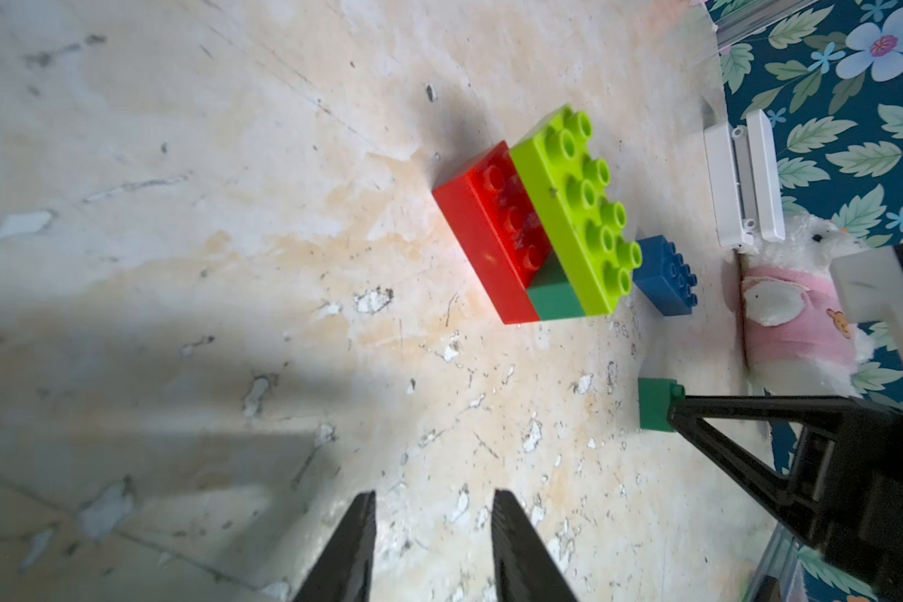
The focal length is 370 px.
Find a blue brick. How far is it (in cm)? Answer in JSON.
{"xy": [664, 278], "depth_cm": 25.4}
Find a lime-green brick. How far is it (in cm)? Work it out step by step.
Pixel: (565, 179)
Edges: (542, 121), (623, 295)
Size in pixels = √((623 − 542)² + (295 − 121)²) = 192 px
True size ≈ 6.0 cm
Distance = focal length × true size / size in pixels = 370 × 6.0 / 192 = 11.6 cm
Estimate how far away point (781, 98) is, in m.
0.610
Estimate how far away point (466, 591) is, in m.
0.134
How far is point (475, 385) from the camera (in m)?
0.149
